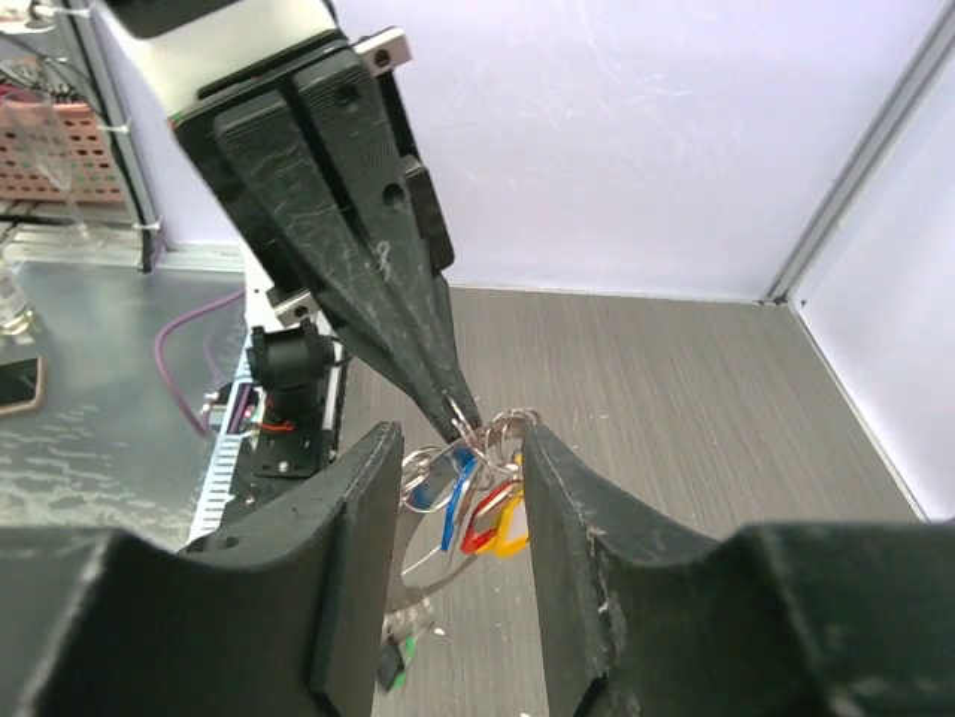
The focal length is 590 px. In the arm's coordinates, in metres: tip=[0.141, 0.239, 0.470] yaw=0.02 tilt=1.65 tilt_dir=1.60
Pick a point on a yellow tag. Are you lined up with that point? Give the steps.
Yellow tag: at (512, 538)
Where the gripper would land, going straight down: below the image
Offset right in the image ≈ 0.030 m
Offset up in the image ≈ 0.013 m
Image right, in the arm's axes = (cos(yaw), sin(yaw)) = (cos(0.02), sin(0.02)) = (1.000, 0.020)
Image up, in the arm's axes = (-sin(yaw), cos(yaw)) = (-0.020, 1.000)
Move = offset right × image right + offset up × image up = 0.030 × (1.000, 0.020) + 0.013 × (-0.020, 1.000) = (0.030, 0.014) m
Target = tip + move = (0.141, 0.239) + (0.030, 0.014) = (0.171, 0.253) m
Length of the move = √(0.030² + 0.014²) = 0.033 m
Lined up (within 0.02 m)? 0.033 ≥ 0.02, so no
